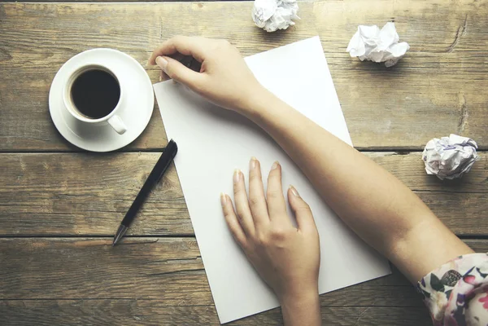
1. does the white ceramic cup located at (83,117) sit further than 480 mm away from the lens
yes
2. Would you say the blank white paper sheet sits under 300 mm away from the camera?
no
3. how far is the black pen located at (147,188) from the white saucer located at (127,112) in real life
It's about 92 mm.
